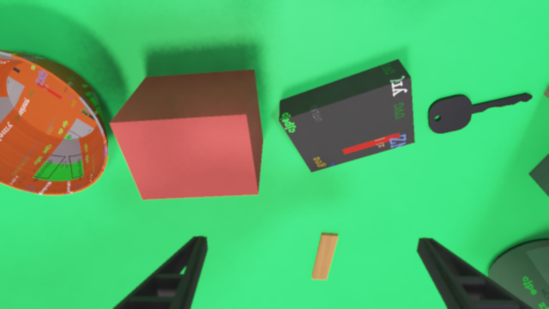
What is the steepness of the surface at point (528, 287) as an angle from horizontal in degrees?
90
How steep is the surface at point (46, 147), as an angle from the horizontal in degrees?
59
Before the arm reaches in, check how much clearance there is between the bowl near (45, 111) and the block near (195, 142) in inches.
0.6
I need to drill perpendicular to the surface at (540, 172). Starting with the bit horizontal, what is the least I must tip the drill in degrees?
0
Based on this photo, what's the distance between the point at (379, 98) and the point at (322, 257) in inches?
6.4
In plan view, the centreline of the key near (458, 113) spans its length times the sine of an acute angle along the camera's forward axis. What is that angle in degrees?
16
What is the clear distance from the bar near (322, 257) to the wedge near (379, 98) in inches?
2.5
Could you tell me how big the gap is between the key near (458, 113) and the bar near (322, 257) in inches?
4.4
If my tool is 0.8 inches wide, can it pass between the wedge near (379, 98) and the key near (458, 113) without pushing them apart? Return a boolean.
false
